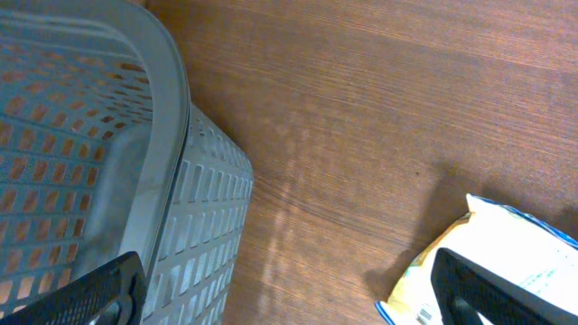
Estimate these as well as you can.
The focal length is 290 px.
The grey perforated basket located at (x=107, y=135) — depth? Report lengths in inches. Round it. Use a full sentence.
From where the picture was taken, the grey perforated basket located at (x=107, y=135) is about 17in away.
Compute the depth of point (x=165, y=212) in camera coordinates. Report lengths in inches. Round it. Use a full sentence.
Relative to the camera, point (x=165, y=212) sits at a depth of 6in.
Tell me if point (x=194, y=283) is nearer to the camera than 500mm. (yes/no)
yes
